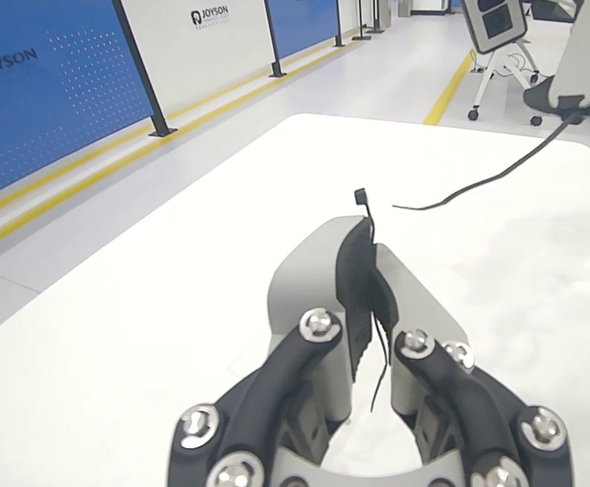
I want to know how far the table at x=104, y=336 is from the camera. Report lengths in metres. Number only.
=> 0.379
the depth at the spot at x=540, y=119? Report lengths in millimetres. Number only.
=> 1885
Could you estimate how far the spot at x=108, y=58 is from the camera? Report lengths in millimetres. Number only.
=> 2095
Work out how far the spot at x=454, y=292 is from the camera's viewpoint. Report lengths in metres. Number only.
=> 0.341
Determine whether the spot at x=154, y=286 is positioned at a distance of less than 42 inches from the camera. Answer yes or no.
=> Yes.
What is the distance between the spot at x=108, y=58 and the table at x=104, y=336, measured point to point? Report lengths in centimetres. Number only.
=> 219.2
